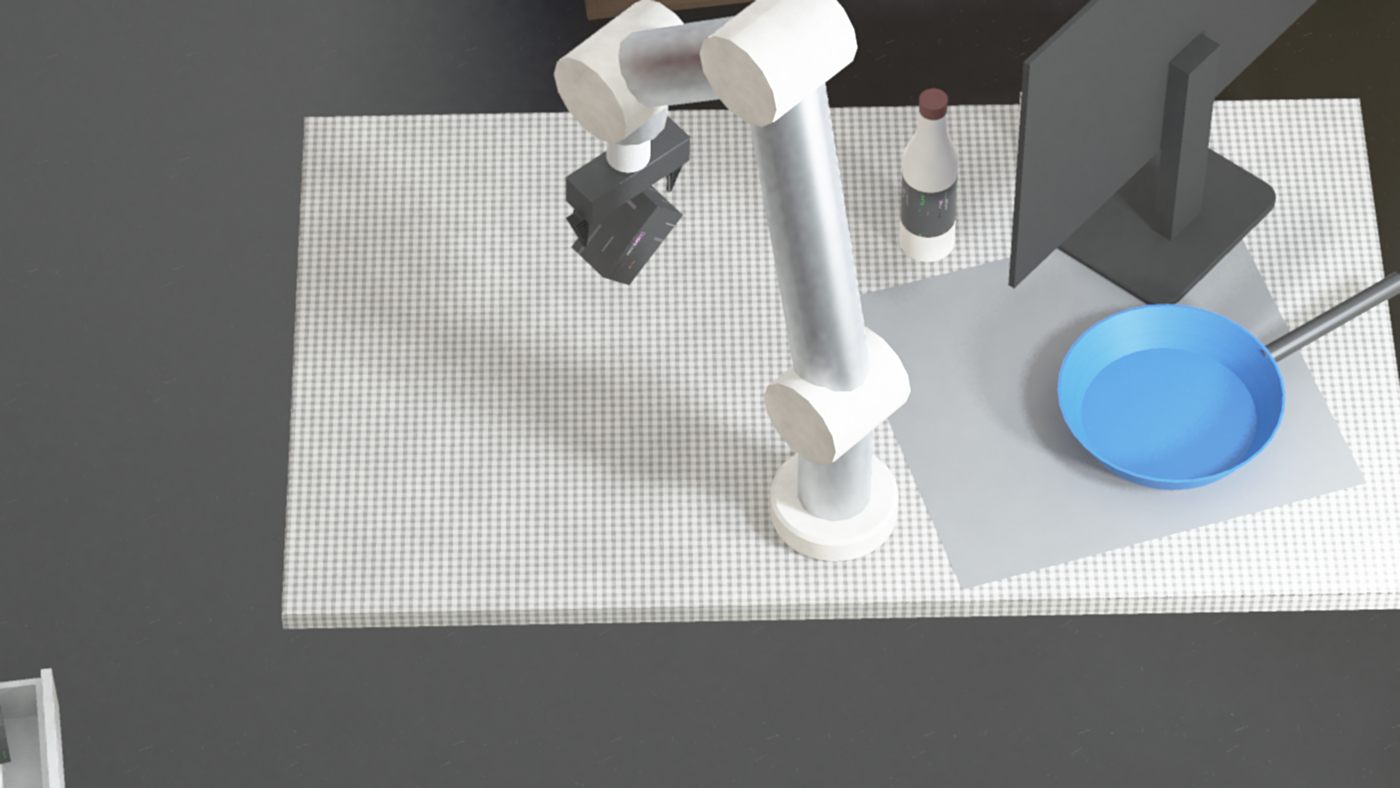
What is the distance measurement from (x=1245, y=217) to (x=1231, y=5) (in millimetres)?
277

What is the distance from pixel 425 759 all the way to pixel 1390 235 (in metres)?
1.49

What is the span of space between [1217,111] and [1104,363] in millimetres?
396

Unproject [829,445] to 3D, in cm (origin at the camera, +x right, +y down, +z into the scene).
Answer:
(13.0, 5.2, 474.6)

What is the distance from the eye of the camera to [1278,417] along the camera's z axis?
195.47 inches

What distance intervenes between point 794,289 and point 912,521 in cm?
39.6

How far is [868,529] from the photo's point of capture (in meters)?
4.89

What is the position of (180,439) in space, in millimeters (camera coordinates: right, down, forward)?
(-661, 58, 6017)

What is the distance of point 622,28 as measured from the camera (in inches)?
183.97

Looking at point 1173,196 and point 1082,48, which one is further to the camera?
point 1173,196

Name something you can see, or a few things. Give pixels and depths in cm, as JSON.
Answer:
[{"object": "box", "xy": [629, 236], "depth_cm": 487.8}, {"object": "pan", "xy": [1185, 389], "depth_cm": 503.8}]

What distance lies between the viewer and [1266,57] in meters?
6.41

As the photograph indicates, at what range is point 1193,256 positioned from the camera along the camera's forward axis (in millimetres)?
5145

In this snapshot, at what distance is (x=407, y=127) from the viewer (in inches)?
208.02

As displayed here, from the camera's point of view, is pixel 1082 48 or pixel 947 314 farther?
pixel 947 314

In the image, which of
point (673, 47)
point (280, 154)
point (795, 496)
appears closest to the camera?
point (673, 47)

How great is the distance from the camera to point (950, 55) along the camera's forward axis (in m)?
6.42

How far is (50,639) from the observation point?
582.4 centimetres
